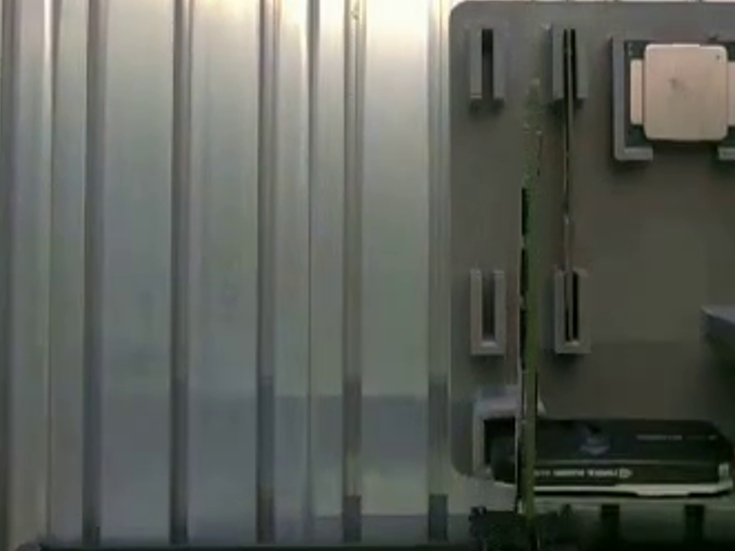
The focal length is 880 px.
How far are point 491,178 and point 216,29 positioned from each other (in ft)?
0.477

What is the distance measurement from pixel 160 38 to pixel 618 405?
0.883 feet

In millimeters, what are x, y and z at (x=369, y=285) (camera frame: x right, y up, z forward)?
(2, -4, 408)

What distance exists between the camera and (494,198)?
393 mm

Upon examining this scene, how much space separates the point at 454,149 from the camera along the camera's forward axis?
1.301 ft

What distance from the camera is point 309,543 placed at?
405 mm

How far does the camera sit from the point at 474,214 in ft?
1.298

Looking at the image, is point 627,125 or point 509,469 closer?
point 509,469

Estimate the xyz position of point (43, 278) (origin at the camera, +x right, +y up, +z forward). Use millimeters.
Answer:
(-147, -1, 424)

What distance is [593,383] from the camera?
39.0 centimetres

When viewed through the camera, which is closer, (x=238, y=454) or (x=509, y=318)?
(x=509, y=318)

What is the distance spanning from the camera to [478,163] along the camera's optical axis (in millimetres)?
394

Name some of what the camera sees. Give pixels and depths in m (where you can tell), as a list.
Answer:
- CPU chip (685, 94): 0.369 m
- ram (531, 314)

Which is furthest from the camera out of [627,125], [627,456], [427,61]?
[427,61]

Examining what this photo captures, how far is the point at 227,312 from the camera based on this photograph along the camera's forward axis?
41.6 centimetres

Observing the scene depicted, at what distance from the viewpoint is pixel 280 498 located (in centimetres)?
41.7

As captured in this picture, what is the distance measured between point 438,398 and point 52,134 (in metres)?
0.216

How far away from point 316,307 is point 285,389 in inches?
1.59
